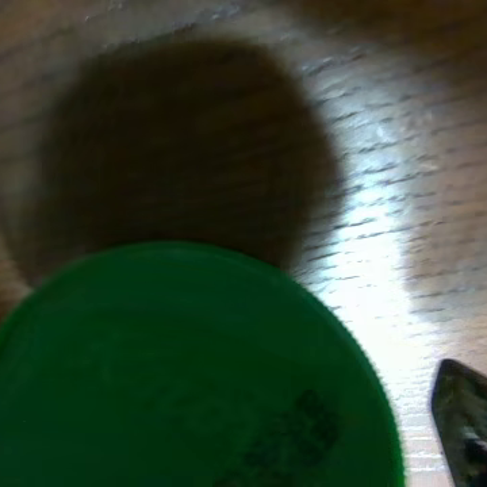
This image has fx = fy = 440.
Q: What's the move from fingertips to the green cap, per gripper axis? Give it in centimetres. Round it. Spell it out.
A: One centimetre to the left, three centimetres up, two centimetres back.
